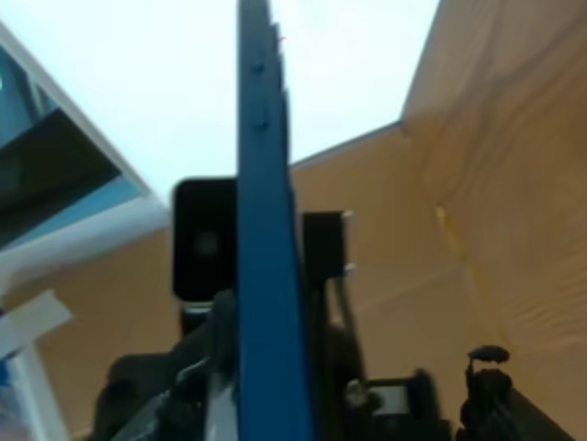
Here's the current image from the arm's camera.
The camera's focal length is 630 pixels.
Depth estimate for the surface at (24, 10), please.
41.3 centimetres
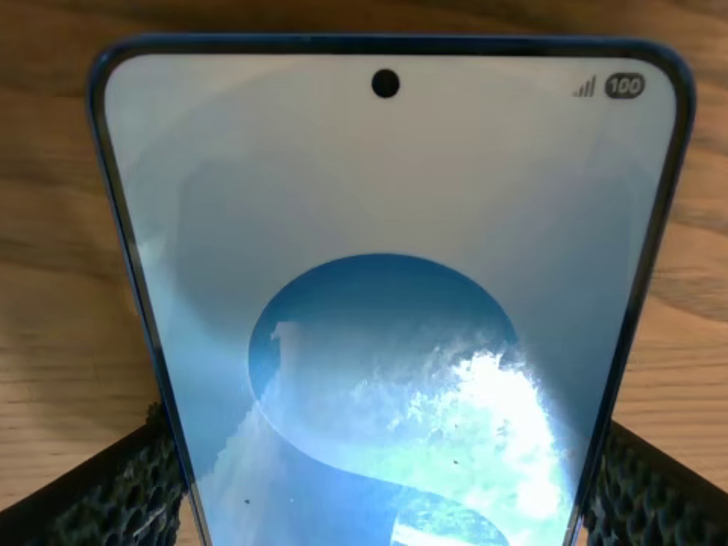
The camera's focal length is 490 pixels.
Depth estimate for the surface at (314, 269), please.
7.3 centimetres
